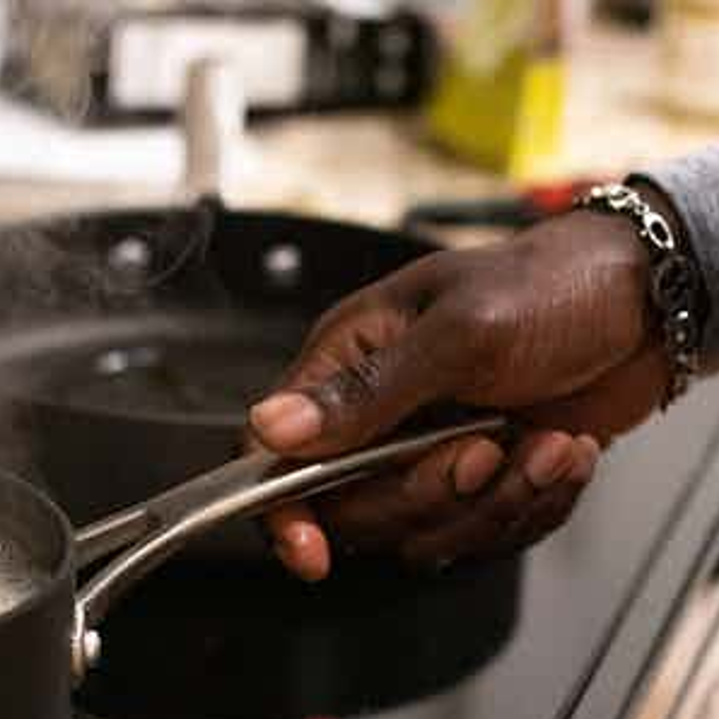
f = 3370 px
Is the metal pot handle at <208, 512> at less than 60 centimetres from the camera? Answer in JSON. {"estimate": false}
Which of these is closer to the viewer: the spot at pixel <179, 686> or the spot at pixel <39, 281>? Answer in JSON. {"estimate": "spot at pixel <179, 686>"}
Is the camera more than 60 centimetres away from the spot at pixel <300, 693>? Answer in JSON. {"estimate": true}
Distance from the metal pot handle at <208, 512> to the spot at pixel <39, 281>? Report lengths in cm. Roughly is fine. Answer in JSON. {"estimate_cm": 32}
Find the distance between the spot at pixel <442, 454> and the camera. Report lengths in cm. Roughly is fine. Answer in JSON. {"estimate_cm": 121}
